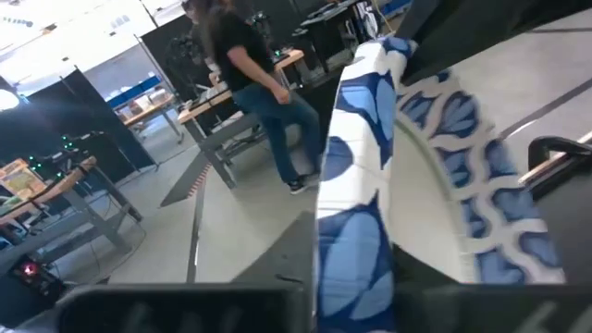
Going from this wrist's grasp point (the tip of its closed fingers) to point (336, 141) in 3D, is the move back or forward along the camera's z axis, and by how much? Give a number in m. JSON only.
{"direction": "back", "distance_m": 0.037}

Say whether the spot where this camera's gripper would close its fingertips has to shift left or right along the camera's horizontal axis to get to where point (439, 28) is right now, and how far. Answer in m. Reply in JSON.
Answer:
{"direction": "right", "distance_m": 0.035}

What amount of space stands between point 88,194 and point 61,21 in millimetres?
2220

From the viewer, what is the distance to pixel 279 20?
115.78 inches

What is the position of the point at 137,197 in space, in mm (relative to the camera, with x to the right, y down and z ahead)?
(-2152, 370, 3981)

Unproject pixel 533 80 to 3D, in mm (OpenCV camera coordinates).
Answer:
(1746, -661, 2203)

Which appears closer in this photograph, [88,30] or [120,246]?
[120,246]

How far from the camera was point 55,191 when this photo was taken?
2.363 metres

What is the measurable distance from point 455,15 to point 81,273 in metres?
3.621

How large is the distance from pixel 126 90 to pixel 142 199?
148.0cm

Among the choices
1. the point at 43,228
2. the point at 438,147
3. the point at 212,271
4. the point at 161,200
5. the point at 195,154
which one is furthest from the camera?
the point at 195,154

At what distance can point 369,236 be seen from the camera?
0.199 feet

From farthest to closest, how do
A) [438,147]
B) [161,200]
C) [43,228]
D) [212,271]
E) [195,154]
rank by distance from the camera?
[195,154] > [161,200] > [43,228] > [212,271] > [438,147]

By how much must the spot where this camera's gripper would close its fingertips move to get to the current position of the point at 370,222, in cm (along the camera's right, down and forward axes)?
(0.5, -0.8, -4.7)

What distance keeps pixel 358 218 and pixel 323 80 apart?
263.7 cm

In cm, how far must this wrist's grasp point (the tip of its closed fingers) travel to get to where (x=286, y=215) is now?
217.0

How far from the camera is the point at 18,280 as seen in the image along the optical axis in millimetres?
2394

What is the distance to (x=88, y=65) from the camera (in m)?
3.810

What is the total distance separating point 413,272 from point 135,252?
3.241 meters

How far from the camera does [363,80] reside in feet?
0.266

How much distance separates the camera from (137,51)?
12.427 feet

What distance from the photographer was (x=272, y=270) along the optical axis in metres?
0.063

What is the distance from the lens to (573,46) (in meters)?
2.326

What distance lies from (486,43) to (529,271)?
128 millimetres

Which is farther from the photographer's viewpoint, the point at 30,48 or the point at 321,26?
the point at 30,48

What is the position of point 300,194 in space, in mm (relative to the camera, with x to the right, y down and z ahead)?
(13, 197, 2381)

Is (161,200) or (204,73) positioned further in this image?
(161,200)
